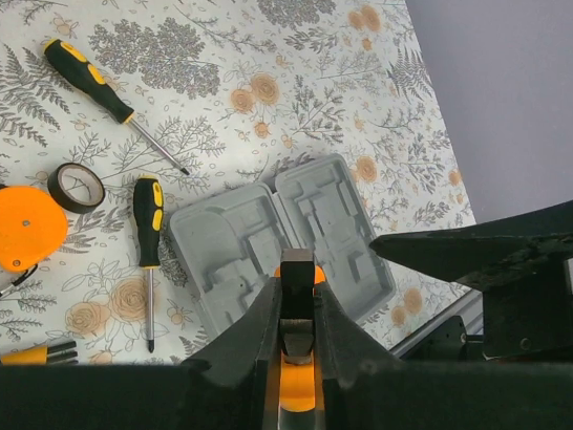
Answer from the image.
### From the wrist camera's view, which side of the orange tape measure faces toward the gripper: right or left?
right

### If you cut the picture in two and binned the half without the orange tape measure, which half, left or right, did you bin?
right

